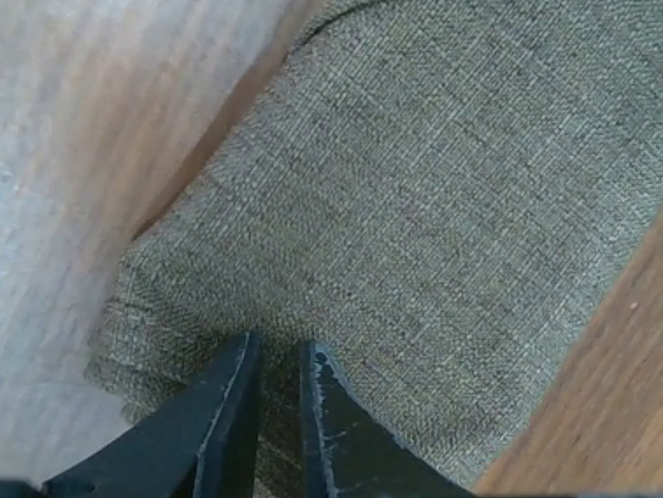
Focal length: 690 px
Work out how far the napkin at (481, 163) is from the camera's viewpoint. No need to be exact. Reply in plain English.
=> The napkin at (481, 163) appears at a camera distance of 6 inches.
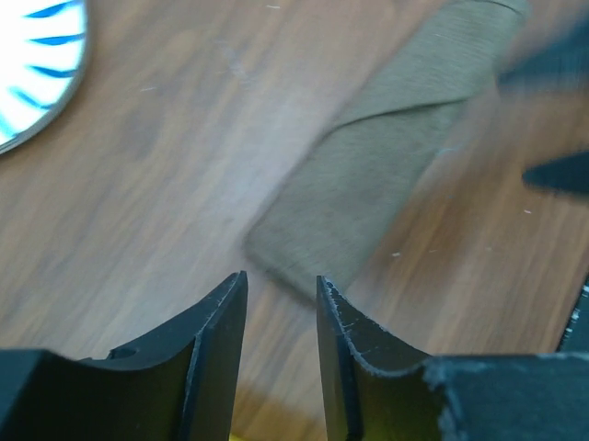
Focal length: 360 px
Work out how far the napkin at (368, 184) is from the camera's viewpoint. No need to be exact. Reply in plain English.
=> The napkin at (368, 184) appears at a camera distance of 10 inches.
